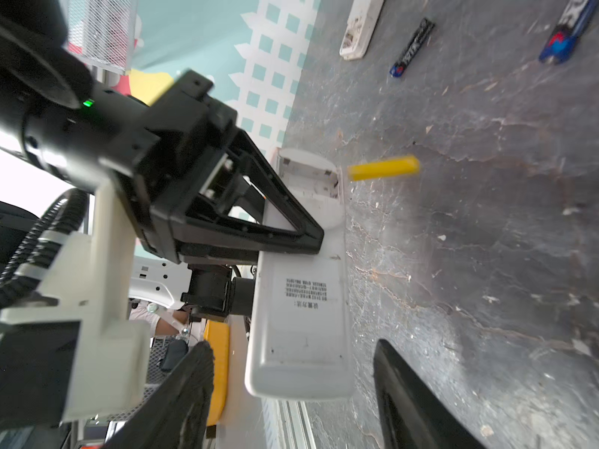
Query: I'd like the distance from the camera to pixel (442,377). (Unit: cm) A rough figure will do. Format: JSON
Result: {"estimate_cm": 14}
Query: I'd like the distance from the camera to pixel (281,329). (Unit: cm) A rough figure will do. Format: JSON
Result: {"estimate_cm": 13}
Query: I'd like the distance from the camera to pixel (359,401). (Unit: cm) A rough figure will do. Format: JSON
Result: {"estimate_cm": 20}
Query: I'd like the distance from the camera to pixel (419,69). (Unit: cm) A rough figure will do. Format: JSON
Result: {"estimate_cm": 20}
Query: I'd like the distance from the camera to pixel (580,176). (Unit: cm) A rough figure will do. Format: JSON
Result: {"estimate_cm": 10}
